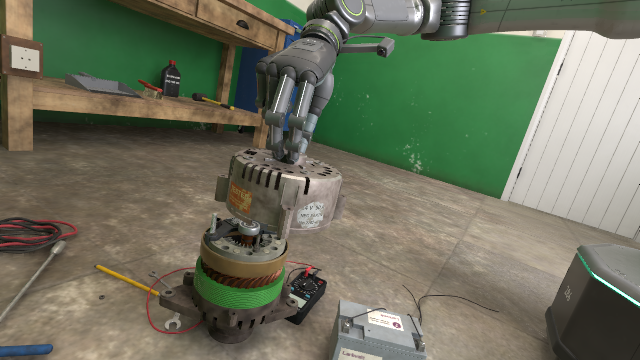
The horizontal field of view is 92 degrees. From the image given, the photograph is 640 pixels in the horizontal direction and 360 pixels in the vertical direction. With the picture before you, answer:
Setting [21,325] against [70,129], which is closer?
[21,325]

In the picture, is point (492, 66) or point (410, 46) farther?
point (410, 46)

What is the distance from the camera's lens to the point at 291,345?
56.1 centimetres

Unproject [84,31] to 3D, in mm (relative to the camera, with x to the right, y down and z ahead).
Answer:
(-1289, -813, 1689)

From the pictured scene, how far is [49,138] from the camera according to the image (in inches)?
55.37

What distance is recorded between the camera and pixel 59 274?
601 millimetres

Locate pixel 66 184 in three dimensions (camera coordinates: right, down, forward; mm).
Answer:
(-813, 14, 990)

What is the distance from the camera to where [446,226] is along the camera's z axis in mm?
1479

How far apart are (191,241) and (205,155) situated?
3.333ft

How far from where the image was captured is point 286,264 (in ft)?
2.70

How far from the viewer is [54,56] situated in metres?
1.62

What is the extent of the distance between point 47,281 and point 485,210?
84.28 inches

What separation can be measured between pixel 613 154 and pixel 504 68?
0.96 m

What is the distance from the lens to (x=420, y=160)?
2.83 m

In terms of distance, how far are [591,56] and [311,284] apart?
2.67 meters

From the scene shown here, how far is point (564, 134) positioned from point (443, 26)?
2.26 meters

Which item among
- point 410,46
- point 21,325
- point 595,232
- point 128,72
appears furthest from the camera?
point 410,46

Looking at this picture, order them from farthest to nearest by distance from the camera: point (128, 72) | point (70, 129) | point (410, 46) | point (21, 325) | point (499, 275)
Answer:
point (410, 46) → point (128, 72) → point (70, 129) → point (499, 275) → point (21, 325)

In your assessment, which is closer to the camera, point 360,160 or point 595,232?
point 595,232

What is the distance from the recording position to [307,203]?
379 mm

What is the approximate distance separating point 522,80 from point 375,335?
259.4cm

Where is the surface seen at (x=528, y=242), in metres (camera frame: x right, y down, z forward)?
(1.034, 0.310, 1.531)

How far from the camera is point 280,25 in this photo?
6.685 ft
